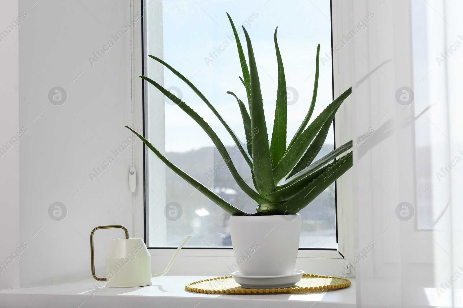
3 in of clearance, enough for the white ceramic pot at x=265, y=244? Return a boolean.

False

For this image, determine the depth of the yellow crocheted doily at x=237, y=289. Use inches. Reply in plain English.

In this image, the depth of the yellow crocheted doily at x=237, y=289 is roughly 54.7 in.

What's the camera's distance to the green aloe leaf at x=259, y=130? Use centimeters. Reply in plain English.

The camera is separated from the green aloe leaf at x=259, y=130 by 132.1 cm.

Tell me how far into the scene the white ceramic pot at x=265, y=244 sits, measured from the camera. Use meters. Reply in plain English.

Measured from the camera, the white ceramic pot at x=265, y=244 is 1.375 m away.

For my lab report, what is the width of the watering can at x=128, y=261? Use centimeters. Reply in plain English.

The watering can at x=128, y=261 has a width of 19.6 cm.

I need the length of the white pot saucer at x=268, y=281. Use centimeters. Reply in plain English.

The true length of the white pot saucer at x=268, y=281, not its pixel size, is 15.1 cm.

